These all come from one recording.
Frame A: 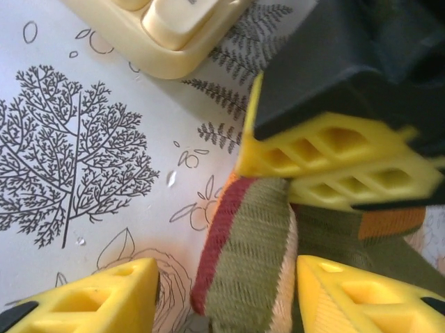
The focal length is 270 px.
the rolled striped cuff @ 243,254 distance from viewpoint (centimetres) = 8.8
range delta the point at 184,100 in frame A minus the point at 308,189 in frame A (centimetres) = 2.3
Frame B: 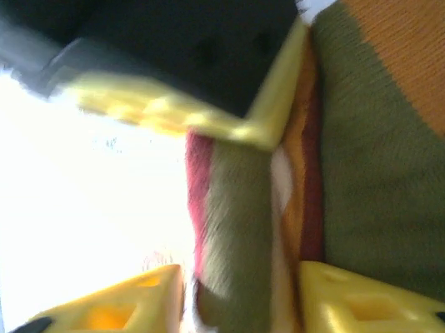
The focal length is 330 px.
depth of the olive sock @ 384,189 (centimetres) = 8.9
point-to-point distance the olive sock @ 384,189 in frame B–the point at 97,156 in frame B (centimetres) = 14.3
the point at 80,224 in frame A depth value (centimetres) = 9.3
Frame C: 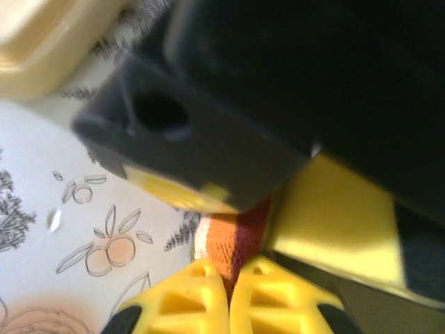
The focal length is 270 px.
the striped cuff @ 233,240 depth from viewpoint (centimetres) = 8.4
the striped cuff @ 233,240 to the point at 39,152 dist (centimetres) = 7.0
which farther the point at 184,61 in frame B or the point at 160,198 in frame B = point at 160,198 in frame B
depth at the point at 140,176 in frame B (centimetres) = 15.7
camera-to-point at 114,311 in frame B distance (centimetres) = 7.4
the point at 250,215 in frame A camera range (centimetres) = 9.3
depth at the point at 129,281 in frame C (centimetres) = 10.1
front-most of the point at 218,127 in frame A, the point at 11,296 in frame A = point at 11,296 in frame A
